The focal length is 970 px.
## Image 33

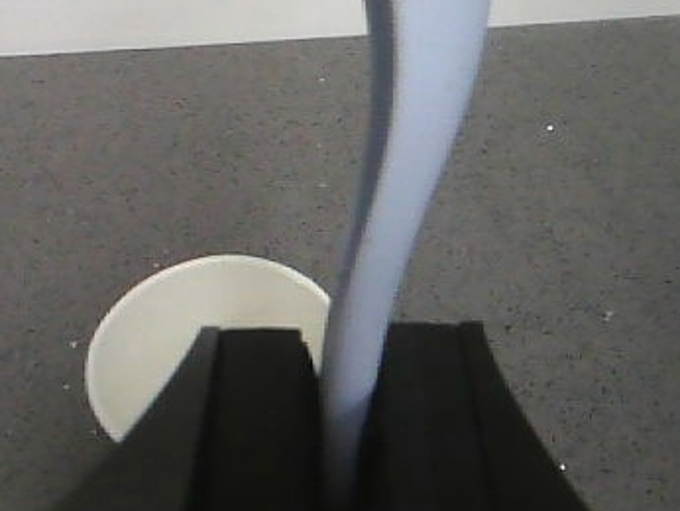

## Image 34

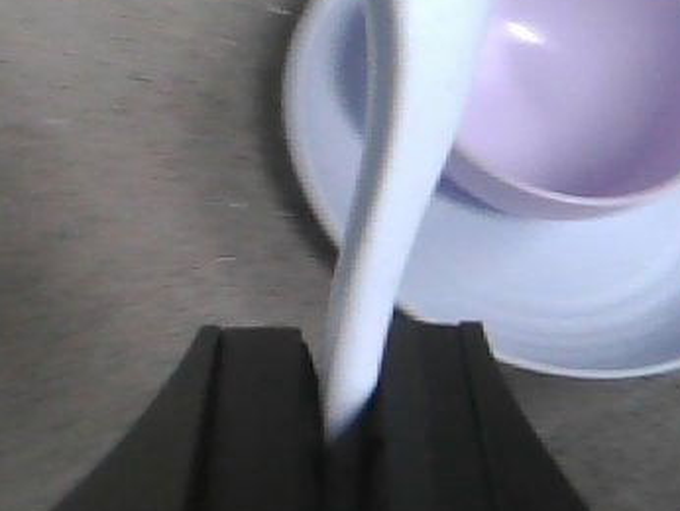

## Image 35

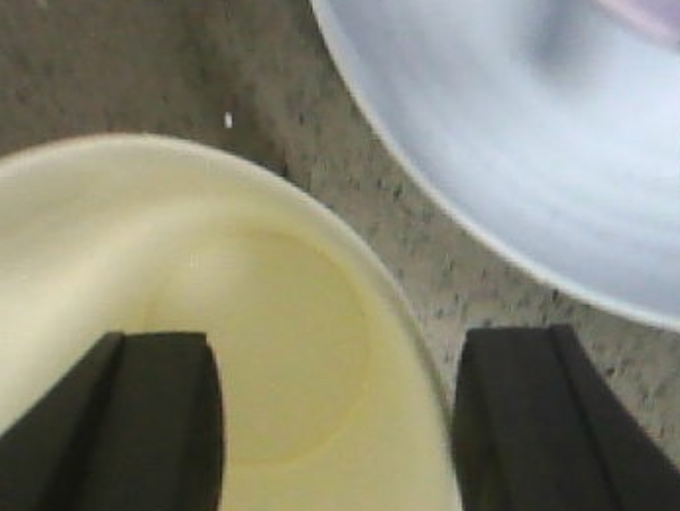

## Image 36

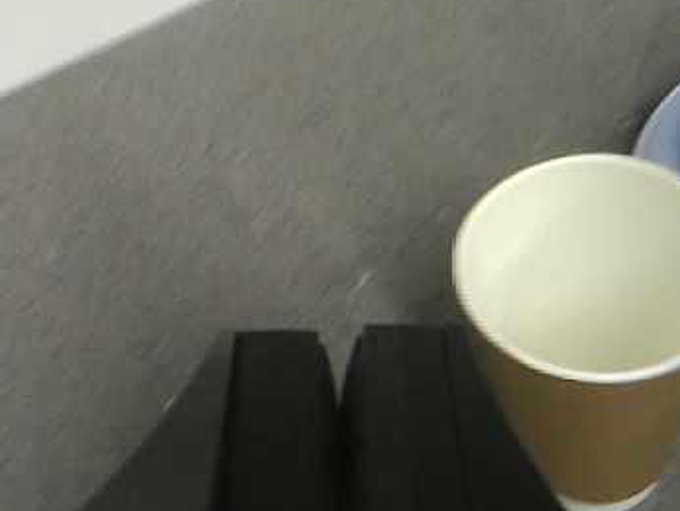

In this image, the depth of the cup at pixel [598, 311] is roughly 36.4 centimeters.
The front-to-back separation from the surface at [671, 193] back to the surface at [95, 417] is 13.0 centimeters.
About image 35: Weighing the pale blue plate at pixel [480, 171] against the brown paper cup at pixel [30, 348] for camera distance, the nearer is the brown paper cup.
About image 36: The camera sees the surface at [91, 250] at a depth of 53.4 centimeters.
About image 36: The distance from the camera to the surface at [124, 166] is 57.2 centimeters.
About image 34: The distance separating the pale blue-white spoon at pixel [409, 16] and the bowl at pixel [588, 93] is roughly 35.7 centimeters.
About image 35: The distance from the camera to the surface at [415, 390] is 14.2 centimeters.
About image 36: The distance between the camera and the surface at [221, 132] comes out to 57.4 centimeters.
